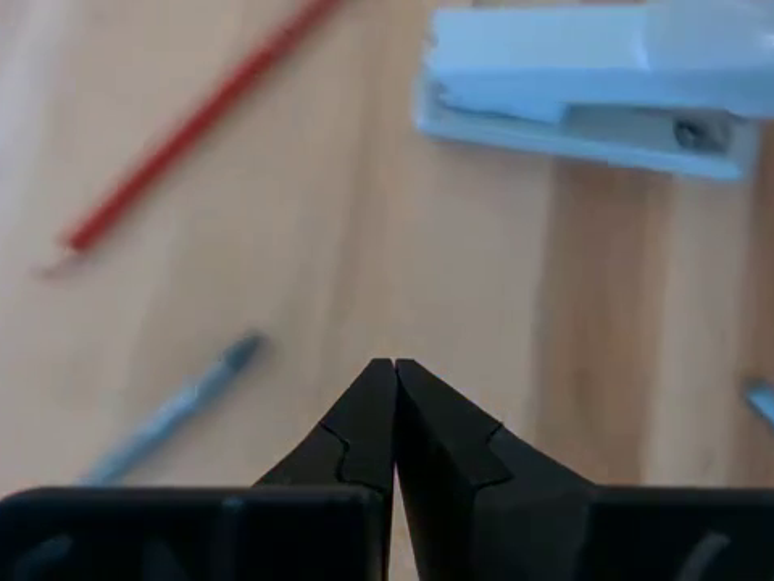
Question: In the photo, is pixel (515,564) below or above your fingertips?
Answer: below

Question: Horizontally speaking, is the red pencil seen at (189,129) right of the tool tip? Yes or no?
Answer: no

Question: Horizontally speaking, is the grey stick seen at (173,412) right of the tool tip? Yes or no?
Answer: no

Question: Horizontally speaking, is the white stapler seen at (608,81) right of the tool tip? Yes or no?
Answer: yes

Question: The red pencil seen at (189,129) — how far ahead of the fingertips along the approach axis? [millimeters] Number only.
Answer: 111

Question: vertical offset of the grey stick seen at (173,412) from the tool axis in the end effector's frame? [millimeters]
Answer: down 41

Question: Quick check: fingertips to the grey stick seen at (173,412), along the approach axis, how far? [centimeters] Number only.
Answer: 5.4

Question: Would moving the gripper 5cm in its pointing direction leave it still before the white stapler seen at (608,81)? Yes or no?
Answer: yes

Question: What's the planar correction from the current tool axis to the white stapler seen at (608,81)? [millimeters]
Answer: right 66 / up 62

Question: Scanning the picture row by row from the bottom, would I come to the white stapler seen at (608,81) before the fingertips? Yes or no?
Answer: no

